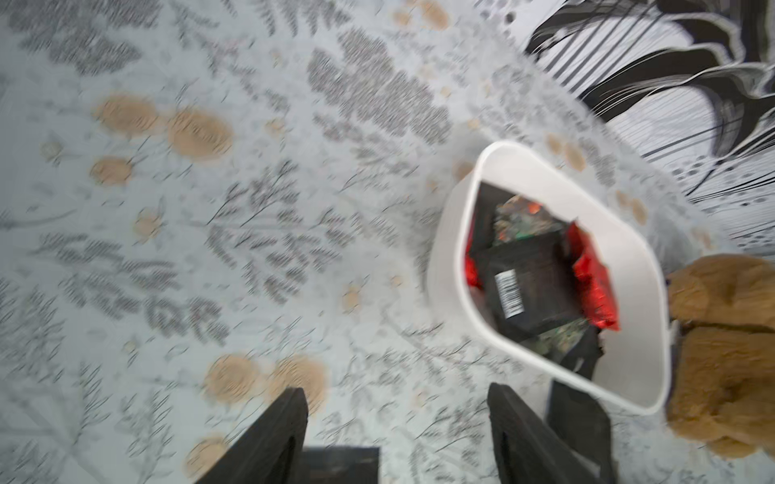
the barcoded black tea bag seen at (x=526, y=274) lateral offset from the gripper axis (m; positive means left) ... -0.118
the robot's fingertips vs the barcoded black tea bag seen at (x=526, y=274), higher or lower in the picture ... lower
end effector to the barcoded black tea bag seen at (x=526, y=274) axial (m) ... 0.140
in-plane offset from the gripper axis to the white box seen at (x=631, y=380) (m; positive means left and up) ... -0.226, -0.135
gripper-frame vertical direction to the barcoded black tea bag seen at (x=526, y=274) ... down
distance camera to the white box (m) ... 0.257
